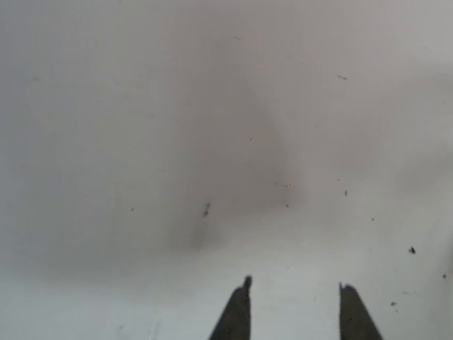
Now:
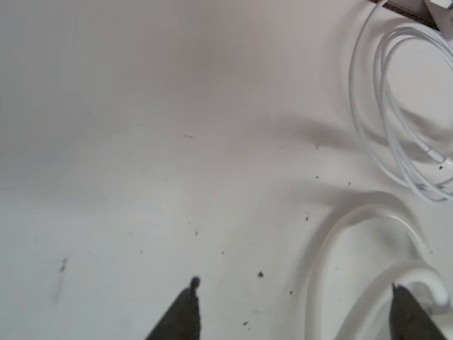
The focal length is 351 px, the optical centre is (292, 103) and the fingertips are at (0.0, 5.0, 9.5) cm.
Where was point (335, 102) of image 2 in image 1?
out of view
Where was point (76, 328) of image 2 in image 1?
[218, 282]
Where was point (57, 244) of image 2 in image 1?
[201, 186]
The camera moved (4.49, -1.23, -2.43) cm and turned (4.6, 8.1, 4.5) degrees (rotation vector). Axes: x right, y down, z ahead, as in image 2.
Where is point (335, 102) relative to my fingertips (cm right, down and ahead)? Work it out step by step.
In image 1: out of view, so can't triangulate
Depth by eye ≈ 18.4 cm
Right of the camera = (x - centre x) × depth / focal length = (335 - 292) × 18.4 / 351 = 2.3 cm
Down from the camera = (y - centre y) × depth / focal length = (102 - 103) × 18.4 / 351 = -0.1 cm
Offset = (right, down, depth) - fingertips = (2.3, -0.1, 18.4) - (0.0, 5.0, 9.5) = (2.3, -5.1, 8.9) cm
Is that point where the fingertips would close? no
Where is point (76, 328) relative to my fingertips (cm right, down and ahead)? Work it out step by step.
In image 1: (218, 282)
Lens distortion: small
Without the rotation = (218, 282) rotated by (-4.6, -8.1, -4.5) degrees = (176, 335)
Parallax in x = 176 - 76 = 100 px
Pixels from centre = 176 - 292 = -116 px
Depth = (focal length × move right - pixels from centre × move ahead) / parallax = (351 × 4.49 - (-116) × (-2.43)) / 100 = (1575.99 - 281.88) / 100 = 1294.11 / 100 = 12.9 cm
Right of the camera ≈ -7.9 cm
Down from the camera ≈ 7.7 cm
Offset = (right, down, depth) - fingertips = (-7.9, 7.7, 12.9) - (0.0, 5.0, 9.5) = (-7.9, 2.7, 3.4) cm
Is that point where the fingertips would close? no
